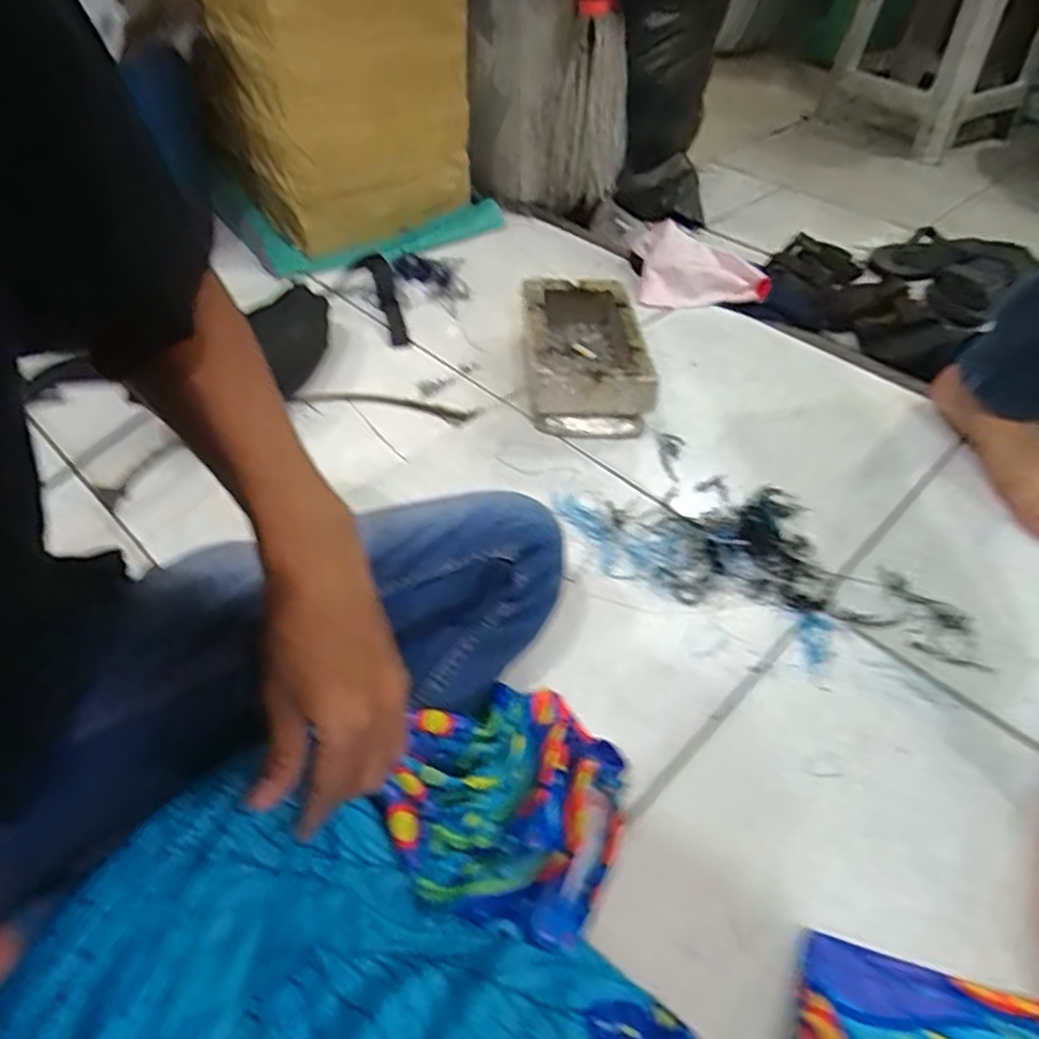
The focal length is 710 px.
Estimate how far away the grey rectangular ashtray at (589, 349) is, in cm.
81.7
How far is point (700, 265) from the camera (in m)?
0.975
